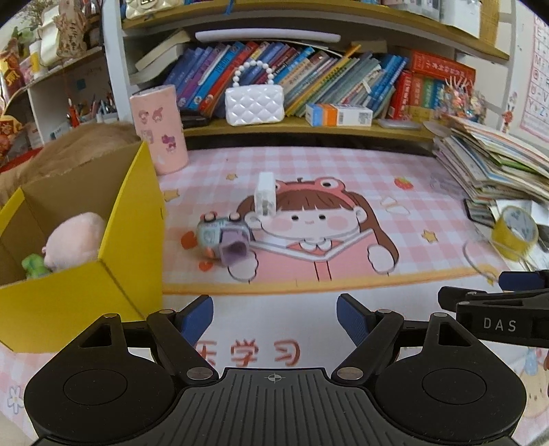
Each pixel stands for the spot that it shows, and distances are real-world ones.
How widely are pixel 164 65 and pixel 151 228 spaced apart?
16.51 inches

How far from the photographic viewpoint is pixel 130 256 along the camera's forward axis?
184mm

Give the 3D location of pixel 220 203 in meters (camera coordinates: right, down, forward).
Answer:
(-0.082, -0.048, 0.373)

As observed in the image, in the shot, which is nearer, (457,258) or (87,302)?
(87,302)

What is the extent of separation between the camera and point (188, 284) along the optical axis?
0.265m

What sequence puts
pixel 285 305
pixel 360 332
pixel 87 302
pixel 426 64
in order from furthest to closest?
pixel 426 64 > pixel 285 305 > pixel 87 302 > pixel 360 332

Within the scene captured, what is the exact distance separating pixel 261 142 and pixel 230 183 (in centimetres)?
19.6

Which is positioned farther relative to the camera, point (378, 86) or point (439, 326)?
point (378, 86)

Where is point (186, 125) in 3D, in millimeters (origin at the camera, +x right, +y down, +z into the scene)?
(-206, -255, 526)

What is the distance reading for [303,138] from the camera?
0.552m

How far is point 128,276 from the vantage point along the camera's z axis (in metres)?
0.170

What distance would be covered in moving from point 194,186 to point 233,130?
18.5cm

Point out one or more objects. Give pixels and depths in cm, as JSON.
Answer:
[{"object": "yellow box", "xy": [113, 274], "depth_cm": 14.4}]

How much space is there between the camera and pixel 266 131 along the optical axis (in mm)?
522

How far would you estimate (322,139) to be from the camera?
56.0cm

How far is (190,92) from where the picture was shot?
516 millimetres

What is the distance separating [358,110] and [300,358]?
0.511 meters

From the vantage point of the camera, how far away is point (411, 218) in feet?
1.130
